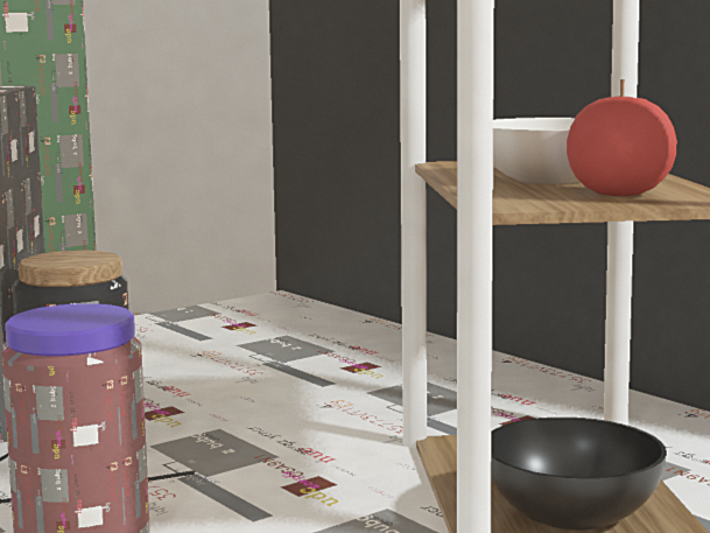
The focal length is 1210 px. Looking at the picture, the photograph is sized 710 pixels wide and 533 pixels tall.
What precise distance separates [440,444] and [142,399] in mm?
273

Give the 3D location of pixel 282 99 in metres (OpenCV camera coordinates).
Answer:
(-0.089, -0.204, 1.475)

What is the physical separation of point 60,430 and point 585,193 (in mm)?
349

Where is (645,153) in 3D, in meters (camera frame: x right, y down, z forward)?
(0.166, -0.065, 0.689)

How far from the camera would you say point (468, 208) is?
25.69 inches

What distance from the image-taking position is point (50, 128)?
2.763 m

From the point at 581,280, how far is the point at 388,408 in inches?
8.89

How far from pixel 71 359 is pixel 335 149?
2.381 feet

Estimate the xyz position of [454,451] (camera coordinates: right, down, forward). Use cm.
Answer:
(7.6, 14.2, 92.6)

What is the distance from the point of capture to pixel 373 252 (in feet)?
4.500

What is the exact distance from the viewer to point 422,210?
92.0 centimetres

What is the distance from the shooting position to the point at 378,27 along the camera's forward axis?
4.308ft

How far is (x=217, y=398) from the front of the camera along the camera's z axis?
108.9 centimetres

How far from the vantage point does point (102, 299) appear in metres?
0.953

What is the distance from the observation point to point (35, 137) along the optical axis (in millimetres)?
1119

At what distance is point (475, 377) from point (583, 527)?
0.163 meters

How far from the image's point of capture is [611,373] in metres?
0.958
